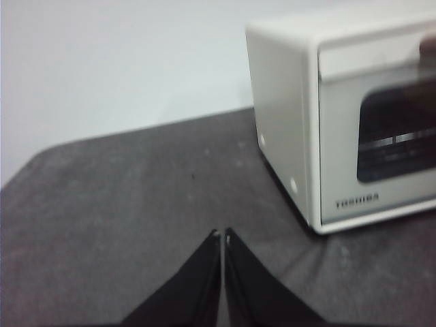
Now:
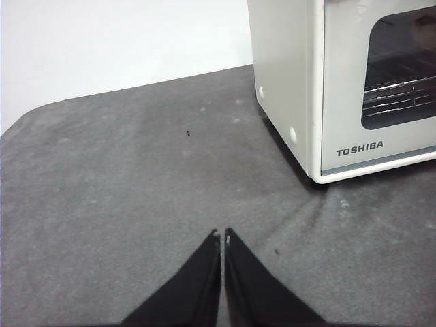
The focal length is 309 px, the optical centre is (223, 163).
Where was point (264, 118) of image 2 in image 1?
[266, 163]
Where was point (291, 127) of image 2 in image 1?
[291, 178]
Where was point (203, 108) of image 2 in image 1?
[207, 151]
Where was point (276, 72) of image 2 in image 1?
[276, 126]
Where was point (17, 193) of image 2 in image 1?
[28, 237]
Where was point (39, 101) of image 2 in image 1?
[50, 143]
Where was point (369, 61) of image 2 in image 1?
[361, 124]
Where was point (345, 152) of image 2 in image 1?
[343, 204]
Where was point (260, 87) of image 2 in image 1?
[261, 135]
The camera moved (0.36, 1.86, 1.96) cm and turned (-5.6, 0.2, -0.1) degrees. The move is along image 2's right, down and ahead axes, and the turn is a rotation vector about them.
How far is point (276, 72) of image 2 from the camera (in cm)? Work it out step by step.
Match in image 1: (276, 126)
Lens distortion: small
Corrected for the turn = (276, 126) rotated by (5.6, -0.2, 0.1) degrees = (276, 95)
Parallax in y = 95 - 72 = 23 px
Pixels from centre = 95 - 163 = -68 px
Depth = (focal length * move down - pixels from centre * move ahead) / parallax = (309 * 1.86 - (-68) * 1.96) / 23 = (574.74 - (-133.28)) / 23 = 708.02 / 23 = 30.8 cm
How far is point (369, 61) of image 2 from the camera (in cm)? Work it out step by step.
Match in image 1: (361, 124)
Lens distortion: small
Corrected for the turn = (361, 124) rotated by (5.6, -0.2, 0.1) degrees = (362, 93)
Parallax in y = 93 - 61 = 32 px
Pixels from centre = 93 - 163 = -70 px
Depth = (focal length * move down - pixels from centre * move ahead) / parallax = (309 * 1.86 - (-70) * 1.96) / 32 = (574.74 - (-137.2)) / 32 = 711.94 / 32 = 22.2 cm
